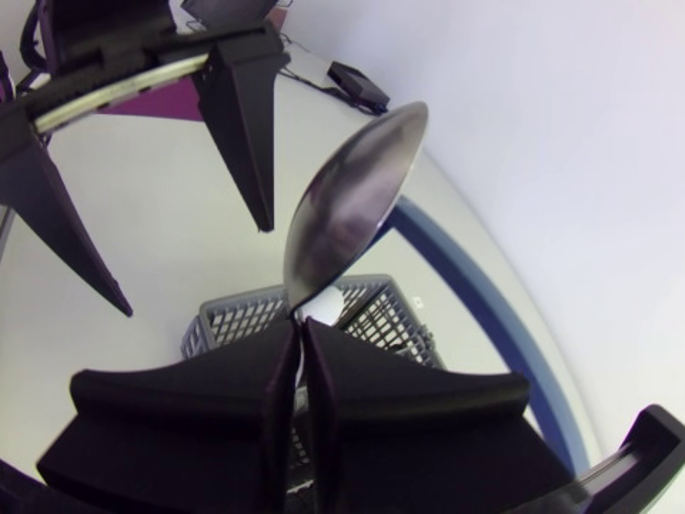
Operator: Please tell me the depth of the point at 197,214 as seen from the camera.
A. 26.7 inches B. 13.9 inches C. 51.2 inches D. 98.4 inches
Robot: B
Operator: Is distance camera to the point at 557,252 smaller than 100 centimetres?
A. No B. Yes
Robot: B
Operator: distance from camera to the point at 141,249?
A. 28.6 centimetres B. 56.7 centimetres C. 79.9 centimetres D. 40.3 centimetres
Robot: A
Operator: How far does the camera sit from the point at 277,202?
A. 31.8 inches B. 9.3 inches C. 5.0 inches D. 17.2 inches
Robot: D
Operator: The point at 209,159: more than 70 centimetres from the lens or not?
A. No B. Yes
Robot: A
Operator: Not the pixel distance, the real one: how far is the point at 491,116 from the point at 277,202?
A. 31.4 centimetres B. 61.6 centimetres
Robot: B
